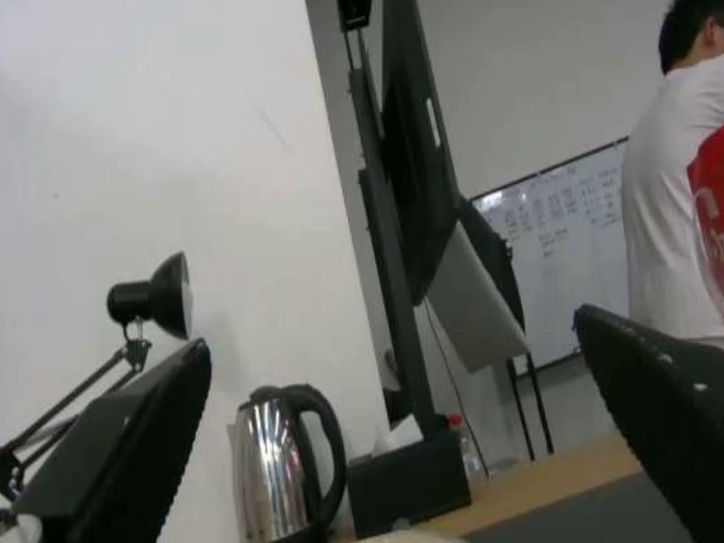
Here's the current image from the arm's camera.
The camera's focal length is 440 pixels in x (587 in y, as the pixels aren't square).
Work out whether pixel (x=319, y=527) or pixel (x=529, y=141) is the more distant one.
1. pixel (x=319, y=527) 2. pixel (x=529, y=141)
2
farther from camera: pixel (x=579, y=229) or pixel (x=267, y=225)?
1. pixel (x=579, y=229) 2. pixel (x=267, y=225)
1
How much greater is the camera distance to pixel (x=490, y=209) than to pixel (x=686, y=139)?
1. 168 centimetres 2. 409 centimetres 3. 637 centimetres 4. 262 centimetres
1
